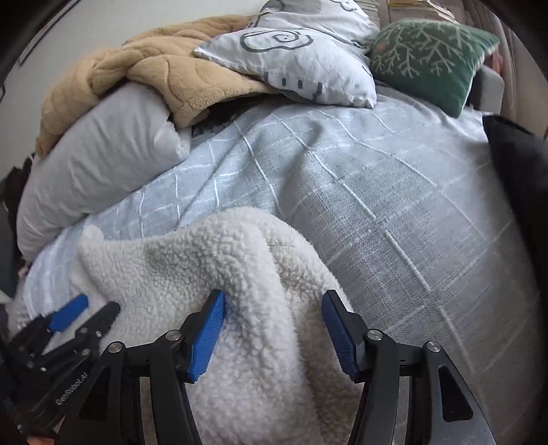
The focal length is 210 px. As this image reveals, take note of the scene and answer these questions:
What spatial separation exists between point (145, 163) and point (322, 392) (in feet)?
1.213

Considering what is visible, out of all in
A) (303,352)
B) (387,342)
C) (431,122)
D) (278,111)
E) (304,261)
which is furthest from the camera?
(278,111)

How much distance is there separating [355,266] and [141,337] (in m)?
0.157

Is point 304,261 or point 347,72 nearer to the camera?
point 304,261

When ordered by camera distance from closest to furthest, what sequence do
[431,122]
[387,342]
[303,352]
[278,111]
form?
[387,342]
[303,352]
[431,122]
[278,111]

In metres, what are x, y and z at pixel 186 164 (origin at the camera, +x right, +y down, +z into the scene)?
(-0.148, -0.122, 0.313)

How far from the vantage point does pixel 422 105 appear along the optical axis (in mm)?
265

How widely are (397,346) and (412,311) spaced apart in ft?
0.167

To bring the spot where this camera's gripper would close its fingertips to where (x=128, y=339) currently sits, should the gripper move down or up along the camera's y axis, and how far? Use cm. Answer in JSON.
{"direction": "down", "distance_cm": 3.4}

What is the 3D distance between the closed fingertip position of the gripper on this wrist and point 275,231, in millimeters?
41

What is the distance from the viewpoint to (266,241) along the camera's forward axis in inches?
5.08

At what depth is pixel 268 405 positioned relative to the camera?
80 millimetres

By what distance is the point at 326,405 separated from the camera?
83 mm

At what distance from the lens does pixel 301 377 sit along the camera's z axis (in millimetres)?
91

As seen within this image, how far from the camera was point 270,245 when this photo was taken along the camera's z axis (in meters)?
0.128

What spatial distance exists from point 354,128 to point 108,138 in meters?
0.412

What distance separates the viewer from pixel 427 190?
0.144 m

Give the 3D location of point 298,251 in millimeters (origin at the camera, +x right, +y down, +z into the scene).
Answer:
(13, 8, 126)

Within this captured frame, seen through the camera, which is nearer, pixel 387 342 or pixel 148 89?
pixel 387 342

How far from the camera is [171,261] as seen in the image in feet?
0.413

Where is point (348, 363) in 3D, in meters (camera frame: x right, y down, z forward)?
(0.029, 0.050, 0.069)

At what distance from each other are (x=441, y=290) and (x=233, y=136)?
39.2 centimetres

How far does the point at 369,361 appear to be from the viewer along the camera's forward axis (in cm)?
6.5

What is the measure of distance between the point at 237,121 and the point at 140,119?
202 millimetres

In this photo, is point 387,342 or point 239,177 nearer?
point 387,342

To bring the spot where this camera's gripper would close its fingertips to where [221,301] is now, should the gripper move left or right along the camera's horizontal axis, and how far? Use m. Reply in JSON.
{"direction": "left", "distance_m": 0.030}

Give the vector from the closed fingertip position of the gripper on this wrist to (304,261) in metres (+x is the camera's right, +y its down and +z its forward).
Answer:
(0.016, -0.023, -0.007)
